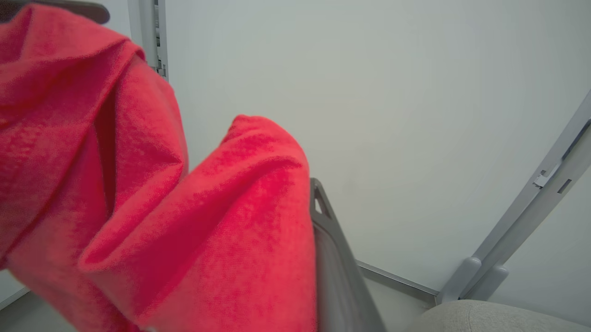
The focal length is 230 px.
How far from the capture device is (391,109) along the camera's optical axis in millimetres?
507

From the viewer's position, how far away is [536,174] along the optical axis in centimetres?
46.0

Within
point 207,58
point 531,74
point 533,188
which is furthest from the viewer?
point 207,58

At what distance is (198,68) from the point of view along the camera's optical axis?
62.2 centimetres

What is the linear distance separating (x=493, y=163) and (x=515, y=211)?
0.447 feet

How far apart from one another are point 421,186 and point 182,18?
0.741m

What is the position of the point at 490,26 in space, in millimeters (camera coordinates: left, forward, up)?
(-355, 394, 254)

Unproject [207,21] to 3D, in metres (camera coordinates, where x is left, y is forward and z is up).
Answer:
(0.220, 0.555, 0.360)

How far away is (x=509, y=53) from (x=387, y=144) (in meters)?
0.275

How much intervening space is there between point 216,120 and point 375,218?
535mm

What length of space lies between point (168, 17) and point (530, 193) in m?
0.976

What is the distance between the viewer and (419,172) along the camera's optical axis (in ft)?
1.764

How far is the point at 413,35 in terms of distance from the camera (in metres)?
0.437

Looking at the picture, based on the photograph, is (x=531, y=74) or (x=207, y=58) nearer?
(x=531, y=74)

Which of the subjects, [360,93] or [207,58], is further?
[207,58]

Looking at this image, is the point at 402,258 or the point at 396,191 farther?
the point at 402,258

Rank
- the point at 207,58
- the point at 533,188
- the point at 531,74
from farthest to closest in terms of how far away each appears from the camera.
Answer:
the point at 207,58, the point at 533,188, the point at 531,74

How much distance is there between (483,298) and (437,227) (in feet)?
0.813

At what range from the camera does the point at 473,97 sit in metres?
0.447

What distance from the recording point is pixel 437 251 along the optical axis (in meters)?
0.598

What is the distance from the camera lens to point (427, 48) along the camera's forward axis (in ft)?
1.440

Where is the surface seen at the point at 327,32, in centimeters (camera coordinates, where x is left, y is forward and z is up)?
(-7.0, 48.4, 28.7)

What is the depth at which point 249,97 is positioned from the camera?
1.998ft
